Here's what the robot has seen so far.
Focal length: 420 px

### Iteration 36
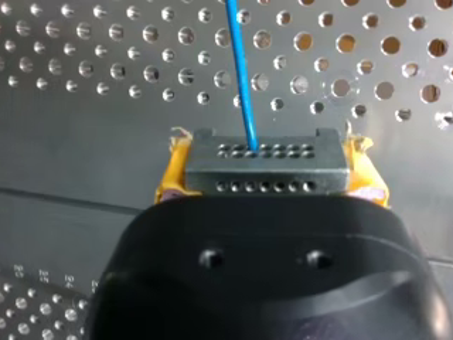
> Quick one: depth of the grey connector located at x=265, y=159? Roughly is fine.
Relative to the camera, the grey connector located at x=265, y=159 sits at a depth of 109 millimetres.
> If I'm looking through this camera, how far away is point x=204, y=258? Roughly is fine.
From the viewpoint of this photo, point x=204, y=258 is 72 millimetres away.
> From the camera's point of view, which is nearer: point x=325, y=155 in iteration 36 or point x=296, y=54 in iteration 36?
Of point x=325, y=155 in iteration 36 and point x=296, y=54 in iteration 36, the one in front from the camera's view is point x=325, y=155 in iteration 36.
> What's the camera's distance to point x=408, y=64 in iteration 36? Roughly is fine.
The distance from the camera to point x=408, y=64 in iteration 36 is 189 millimetres.

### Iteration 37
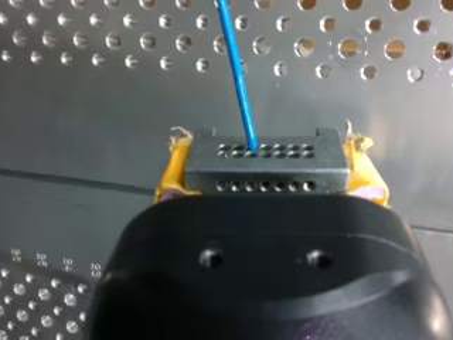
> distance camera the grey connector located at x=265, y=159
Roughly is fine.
In camera coordinates, the grey connector located at x=265, y=159 has a depth of 110 millimetres.
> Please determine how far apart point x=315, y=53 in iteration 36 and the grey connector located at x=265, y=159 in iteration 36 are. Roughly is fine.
The distance of point x=315, y=53 in iteration 36 from the grey connector located at x=265, y=159 in iteration 36 is about 111 millimetres.
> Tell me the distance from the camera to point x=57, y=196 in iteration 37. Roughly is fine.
Point x=57, y=196 in iteration 37 has a depth from the camera of 263 millimetres.
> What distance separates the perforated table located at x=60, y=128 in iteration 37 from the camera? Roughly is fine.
The picture puts the perforated table located at x=60, y=128 in iteration 37 at a depth of 251 millimetres.
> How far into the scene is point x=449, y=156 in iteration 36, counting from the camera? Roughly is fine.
The z-distance from the camera to point x=449, y=156 in iteration 36 is 192 millimetres.
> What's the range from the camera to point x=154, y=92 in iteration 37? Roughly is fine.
The camera is separated from point x=154, y=92 in iteration 37 by 226 millimetres.
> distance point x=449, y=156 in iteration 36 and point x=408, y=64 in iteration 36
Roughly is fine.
Point x=408, y=64 in iteration 36 lies at a distance from point x=449, y=156 in iteration 36 of about 47 millimetres.
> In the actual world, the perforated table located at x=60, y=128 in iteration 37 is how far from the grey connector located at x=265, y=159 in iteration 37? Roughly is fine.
The straight-line distance between the perforated table located at x=60, y=128 in iteration 37 and the grey connector located at x=265, y=159 in iteration 37 is 177 millimetres.
